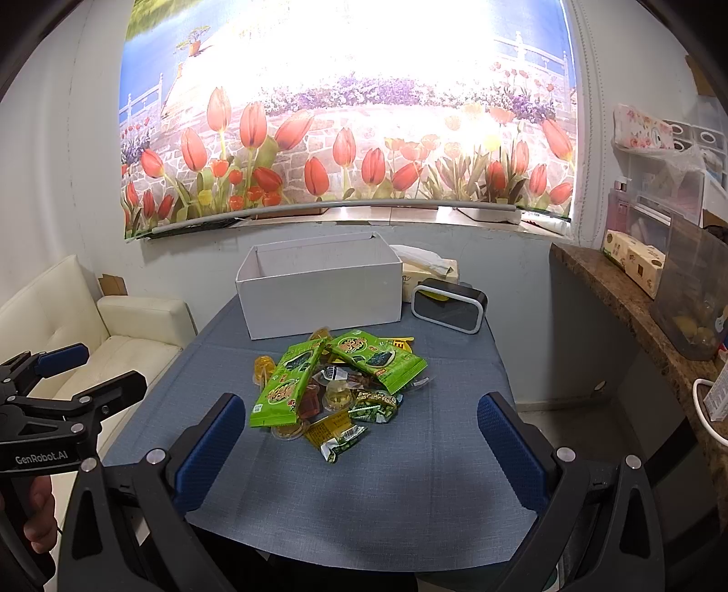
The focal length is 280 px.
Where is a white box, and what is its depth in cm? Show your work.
Location: (342, 280)
Opposite edges: (238, 294), (401, 274)
Size in the image = √((401 - 238)² + (294 - 274)²) = 164 px
Real size ≈ 28.1 cm
Distance from the camera = focal length · real size / size in the image = 280 · 28.1 / 164 = 48.0 cm
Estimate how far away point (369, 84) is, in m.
0.494
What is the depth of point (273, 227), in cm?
74.2
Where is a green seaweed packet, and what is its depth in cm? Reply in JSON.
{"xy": [276, 405], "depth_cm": 29.3}
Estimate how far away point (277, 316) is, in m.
0.477
